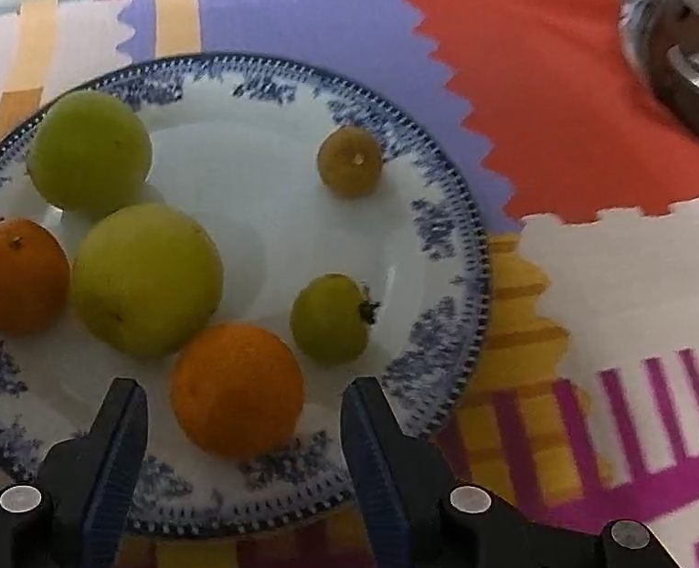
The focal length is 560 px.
Question: What's the z-distance of the point at (650, 509) from the camera in centimeters? Leave out the unit.
Answer: 18.0

Question: Camera distance of the point at (492, 48) in centimeters? Leave out the unit.
Answer: 30.5

Question: I want to know how far the point at (96, 375) is from the point at (618, 106). Use centimeters. Leave out the unit.
Answer: 30.0

Question: Is distance camera to the point at (52, 91) smaller than 10 cm?
Answer: No

